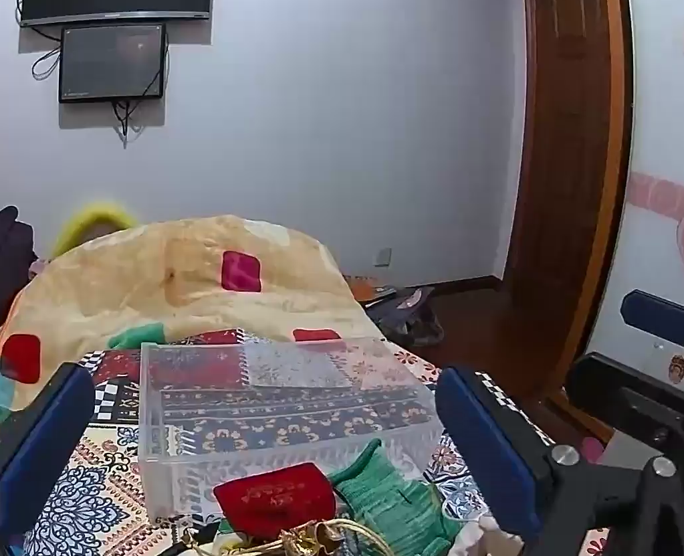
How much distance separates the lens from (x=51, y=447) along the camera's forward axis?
0.233 feet

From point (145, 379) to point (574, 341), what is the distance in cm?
139.6

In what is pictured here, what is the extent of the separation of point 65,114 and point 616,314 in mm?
2053

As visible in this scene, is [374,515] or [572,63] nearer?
[374,515]

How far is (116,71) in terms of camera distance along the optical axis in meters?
1.141

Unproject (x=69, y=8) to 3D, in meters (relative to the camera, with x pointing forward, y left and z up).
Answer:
(0.961, 0.907, 0.943)

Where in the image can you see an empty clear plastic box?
(285,413)

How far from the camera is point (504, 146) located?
2.167 meters

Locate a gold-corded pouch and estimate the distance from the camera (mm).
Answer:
[305, 540], 210 mm

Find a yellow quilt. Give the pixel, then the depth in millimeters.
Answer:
(185, 280), 755 millimeters

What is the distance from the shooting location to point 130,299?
0.702 m

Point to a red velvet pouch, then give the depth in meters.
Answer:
[273,498], 0.232 meters

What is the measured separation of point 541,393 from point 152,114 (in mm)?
1869

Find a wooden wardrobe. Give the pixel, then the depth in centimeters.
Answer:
(573, 152), 179.8 centimeters

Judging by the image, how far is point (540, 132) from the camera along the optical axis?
6.524 feet

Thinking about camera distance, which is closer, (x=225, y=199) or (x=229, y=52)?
(x=229, y=52)

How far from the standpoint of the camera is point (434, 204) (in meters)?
2.068

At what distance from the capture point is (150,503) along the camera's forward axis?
24.6 centimetres

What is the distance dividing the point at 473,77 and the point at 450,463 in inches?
80.62

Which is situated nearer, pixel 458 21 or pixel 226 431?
pixel 226 431

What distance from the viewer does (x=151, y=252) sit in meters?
0.754

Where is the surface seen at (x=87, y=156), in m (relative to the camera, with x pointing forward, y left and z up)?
(1.264, 0.933, 0.447)
